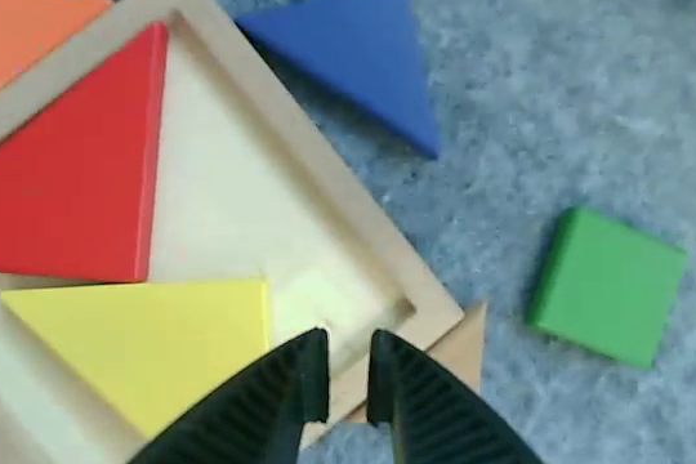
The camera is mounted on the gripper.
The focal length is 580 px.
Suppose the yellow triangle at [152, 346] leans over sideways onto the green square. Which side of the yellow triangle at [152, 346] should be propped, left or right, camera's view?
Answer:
right
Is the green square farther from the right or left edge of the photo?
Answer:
left
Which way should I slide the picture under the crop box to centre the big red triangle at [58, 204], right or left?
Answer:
right
